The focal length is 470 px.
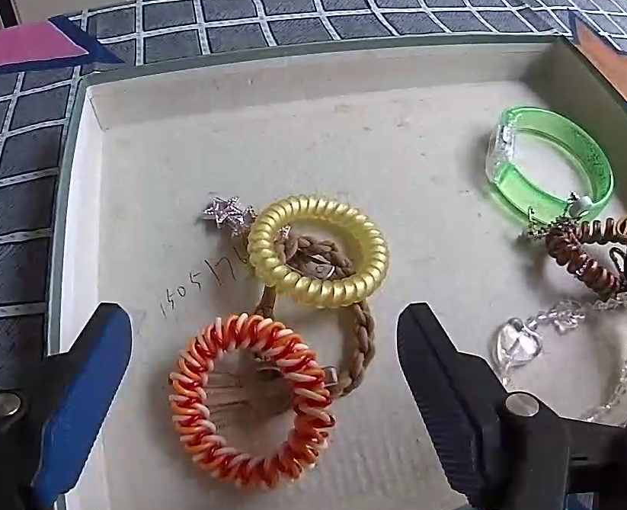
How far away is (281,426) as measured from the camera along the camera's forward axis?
5.96 inches

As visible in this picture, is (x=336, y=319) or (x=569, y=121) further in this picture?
(x=569, y=121)

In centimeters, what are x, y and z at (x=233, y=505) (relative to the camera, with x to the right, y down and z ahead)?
(-2.4, 8.3, 13.8)

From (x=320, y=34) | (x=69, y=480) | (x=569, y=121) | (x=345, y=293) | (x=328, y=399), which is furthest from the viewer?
(x=320, y=34)

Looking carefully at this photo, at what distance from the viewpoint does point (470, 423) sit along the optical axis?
0.254 feet

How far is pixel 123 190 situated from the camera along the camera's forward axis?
0.203m

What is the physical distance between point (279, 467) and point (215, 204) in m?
0.113

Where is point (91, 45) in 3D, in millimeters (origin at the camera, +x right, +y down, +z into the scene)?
(-149, -139, 269)

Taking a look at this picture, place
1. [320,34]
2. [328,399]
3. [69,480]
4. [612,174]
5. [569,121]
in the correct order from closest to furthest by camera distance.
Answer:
[69,480] → [328,399] → [612,174] → [569,121] → [320,34]

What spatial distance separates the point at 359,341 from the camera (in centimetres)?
16.7

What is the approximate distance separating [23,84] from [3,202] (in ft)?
0.341

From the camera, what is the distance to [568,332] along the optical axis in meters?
0.177

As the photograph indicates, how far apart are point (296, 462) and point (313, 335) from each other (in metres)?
0.050

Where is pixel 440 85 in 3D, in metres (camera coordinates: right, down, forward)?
(0.076, -0.096, 0.255)

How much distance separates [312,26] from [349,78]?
3.31 inches

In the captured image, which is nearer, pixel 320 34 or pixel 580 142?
pixel 580 142

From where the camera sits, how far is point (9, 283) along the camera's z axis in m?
0.174

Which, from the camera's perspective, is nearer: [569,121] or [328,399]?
[328,399]

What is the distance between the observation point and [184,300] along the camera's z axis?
176 mm

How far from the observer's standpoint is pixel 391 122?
0.237 meters

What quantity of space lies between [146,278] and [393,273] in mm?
99

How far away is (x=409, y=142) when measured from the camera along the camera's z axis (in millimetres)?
230

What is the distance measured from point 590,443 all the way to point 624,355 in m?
0.131
